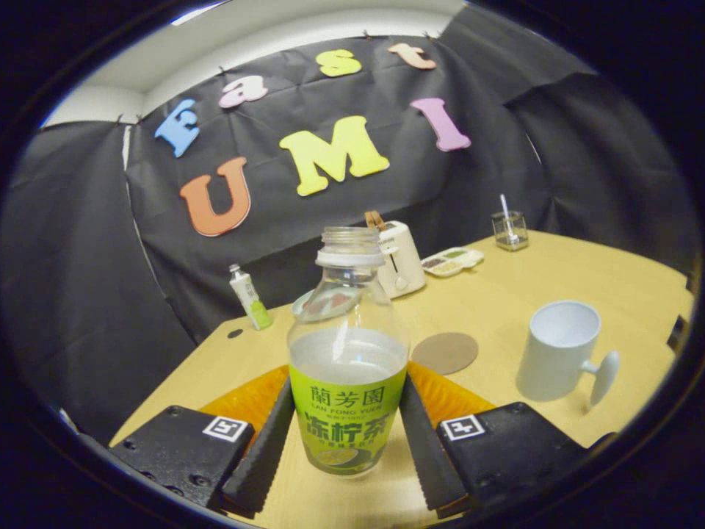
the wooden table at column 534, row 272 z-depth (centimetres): 40.9
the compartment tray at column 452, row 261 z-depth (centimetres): 61.5
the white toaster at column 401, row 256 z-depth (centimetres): 50.6
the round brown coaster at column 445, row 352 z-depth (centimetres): 30.1
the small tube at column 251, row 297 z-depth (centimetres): 57.4
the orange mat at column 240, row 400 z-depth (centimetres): 8.8
